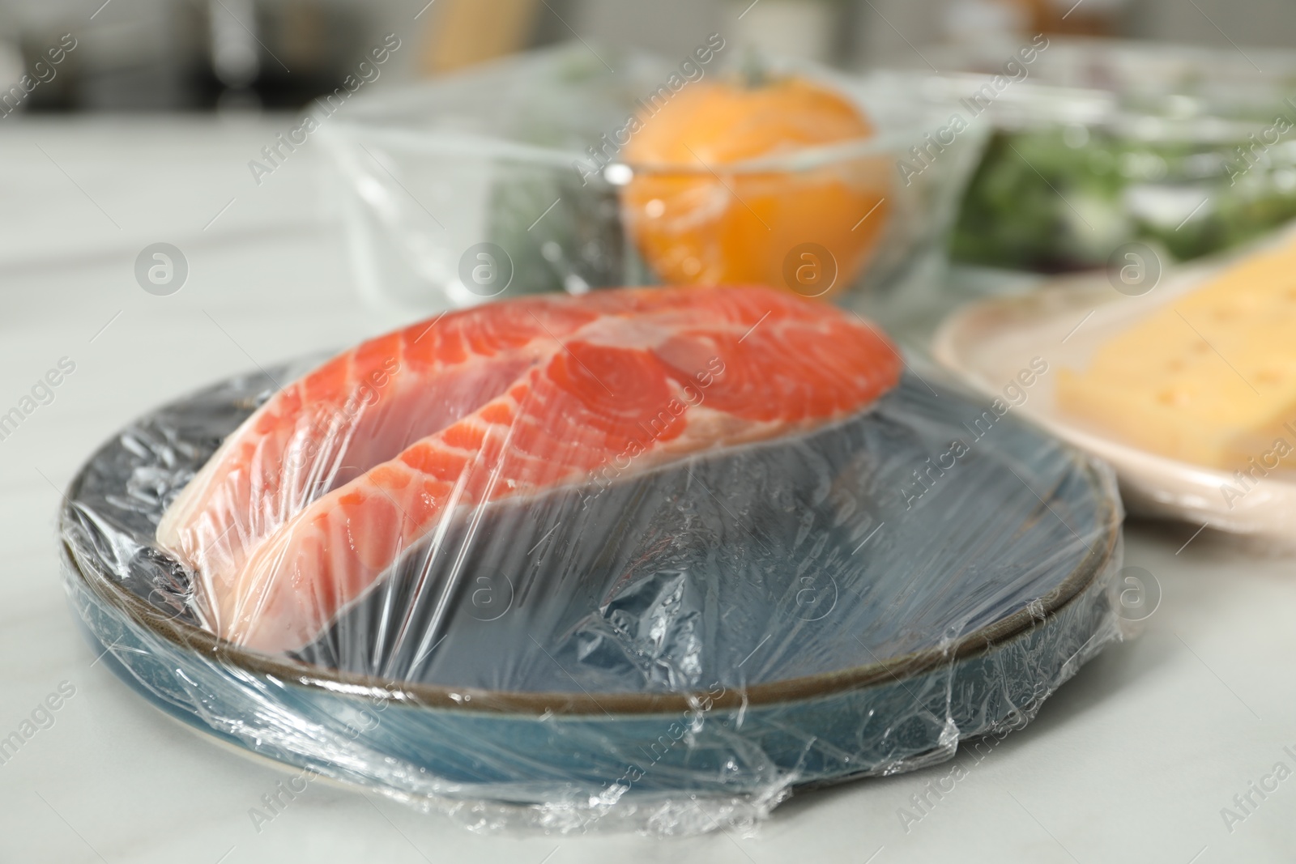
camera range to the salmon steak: 36.9cm
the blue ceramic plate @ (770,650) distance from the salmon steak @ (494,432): 7.6cm
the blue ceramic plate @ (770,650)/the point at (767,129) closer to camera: the blue ceramic plate @ (770,650)
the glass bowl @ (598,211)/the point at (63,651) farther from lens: the glass bowl @ (598,211)
